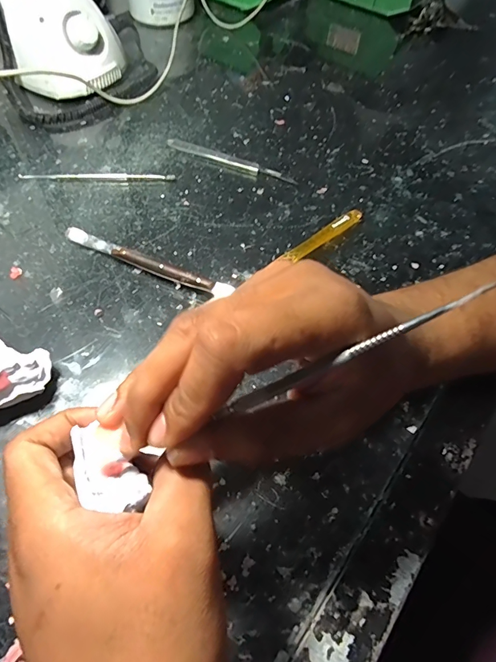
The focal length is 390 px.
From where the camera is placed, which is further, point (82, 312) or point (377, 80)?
point (377, 80)

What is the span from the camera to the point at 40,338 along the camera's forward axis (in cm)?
26.9

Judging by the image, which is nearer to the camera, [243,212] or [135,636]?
[135,636]

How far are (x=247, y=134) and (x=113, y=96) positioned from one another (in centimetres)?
15.3

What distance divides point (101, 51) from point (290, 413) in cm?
46.1

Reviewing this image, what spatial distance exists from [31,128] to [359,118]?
0.354 m

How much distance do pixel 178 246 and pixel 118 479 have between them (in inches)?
8.55

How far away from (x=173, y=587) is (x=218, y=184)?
331mm

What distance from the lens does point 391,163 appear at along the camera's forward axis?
398mm

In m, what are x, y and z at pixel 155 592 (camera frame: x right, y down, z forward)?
(-0.029, 0.080, 0.118)

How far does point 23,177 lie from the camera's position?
35.7 centimetres

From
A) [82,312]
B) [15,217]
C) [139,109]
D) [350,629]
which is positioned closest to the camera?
[350,629]

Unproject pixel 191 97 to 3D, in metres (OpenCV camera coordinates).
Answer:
(-0.066, -0.266, 0.445)

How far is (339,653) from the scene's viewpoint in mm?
189

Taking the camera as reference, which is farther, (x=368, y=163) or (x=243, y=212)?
(x=368, y=163)

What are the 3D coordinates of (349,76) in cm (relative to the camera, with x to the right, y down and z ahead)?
(17.8, -45.1, 70.3)

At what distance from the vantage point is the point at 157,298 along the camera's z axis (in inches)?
11.56

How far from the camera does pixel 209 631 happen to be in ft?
0.396

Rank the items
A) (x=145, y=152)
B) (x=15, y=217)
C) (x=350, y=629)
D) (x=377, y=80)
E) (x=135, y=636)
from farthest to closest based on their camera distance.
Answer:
(x=377, y=80), (x=145, y=152), (x=15, y=217), (x=350, y=629), (x=135, y=636)

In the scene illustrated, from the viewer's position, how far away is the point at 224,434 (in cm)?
13.9

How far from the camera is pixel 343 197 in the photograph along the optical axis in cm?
36.6

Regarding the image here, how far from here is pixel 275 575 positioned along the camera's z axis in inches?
7.97

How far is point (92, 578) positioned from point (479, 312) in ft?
0.677
